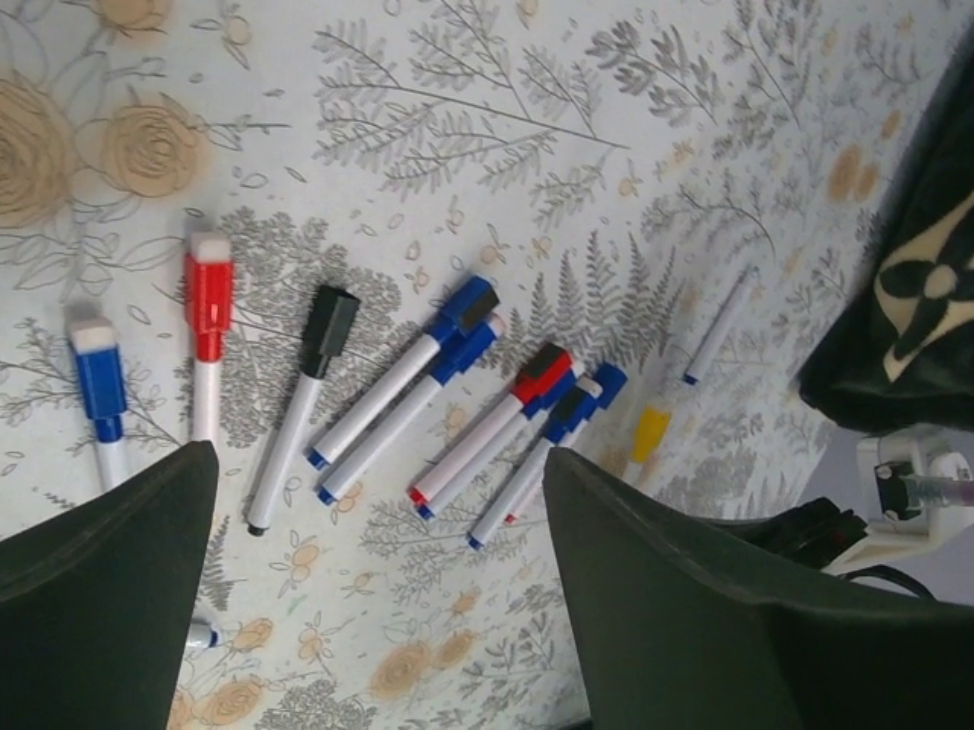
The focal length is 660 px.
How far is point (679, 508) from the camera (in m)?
0.50
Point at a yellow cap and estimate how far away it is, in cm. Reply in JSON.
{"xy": [652, 426], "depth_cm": 42.6}
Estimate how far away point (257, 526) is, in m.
0.26
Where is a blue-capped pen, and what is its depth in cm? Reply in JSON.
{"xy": [92, 333], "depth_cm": 19.2}
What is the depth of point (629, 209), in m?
0.33
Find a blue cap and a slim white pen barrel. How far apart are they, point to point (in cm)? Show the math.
Blue cap: at (472, 303), depth ≈ 27.4 cm
Slim white pen barrel: at (329, 447), depth ≈ 26.7 cm
Difference in the image plane ≈ 8.4 cm
Depth difference = 27.4 - 26.7 = 0.7 cm
Total distance = sqrt(difference in the image plane^2 + depth difference^2) = sqrt(8.4^2 + 0.7^2) = 8.4 cm
